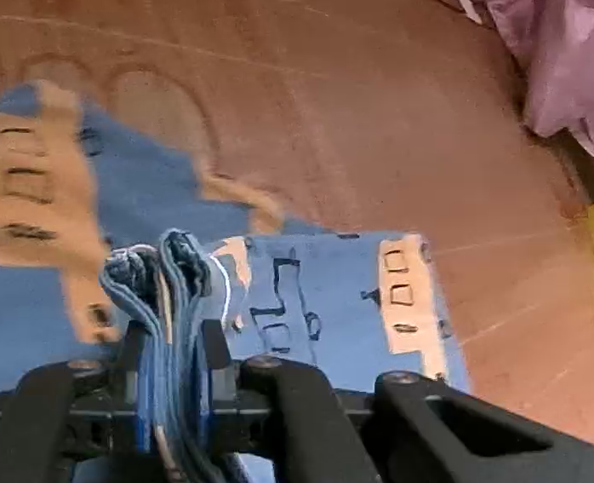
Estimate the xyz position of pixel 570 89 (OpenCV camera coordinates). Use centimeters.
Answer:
(33.8, -17.2, 70.1)

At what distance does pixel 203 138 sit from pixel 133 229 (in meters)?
0.09

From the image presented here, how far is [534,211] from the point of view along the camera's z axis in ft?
1.97

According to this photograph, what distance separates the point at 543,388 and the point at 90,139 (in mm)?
375

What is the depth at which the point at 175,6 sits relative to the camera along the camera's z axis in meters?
0.32

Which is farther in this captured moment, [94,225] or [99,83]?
[99,83]

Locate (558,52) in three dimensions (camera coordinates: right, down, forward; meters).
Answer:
(0.316, -0.209, 0.677)

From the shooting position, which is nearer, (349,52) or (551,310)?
(349,52)

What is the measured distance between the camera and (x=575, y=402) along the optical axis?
1.574ft

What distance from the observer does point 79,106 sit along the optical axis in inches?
8.53

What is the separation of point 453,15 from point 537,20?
0.382 ft

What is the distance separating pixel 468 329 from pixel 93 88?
268 millimetres

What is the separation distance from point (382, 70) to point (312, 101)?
12.6 centimetres

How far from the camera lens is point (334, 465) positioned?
76 mm

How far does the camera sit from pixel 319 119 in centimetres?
37.4

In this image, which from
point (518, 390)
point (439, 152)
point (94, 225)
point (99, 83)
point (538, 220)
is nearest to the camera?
point (94, 225)

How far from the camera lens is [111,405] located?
0.313 ft

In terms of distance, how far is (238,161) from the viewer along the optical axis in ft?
0.98

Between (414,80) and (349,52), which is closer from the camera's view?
(349,52)

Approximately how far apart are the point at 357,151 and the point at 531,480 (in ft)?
1.07

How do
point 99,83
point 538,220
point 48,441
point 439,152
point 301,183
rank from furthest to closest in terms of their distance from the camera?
point 538,220 → point 439,152 → point 301,183 → point 99,83 → point 48,441

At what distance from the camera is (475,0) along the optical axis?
0.83 metres

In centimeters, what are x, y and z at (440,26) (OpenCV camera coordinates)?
(16.3, -22.7, 65.3)
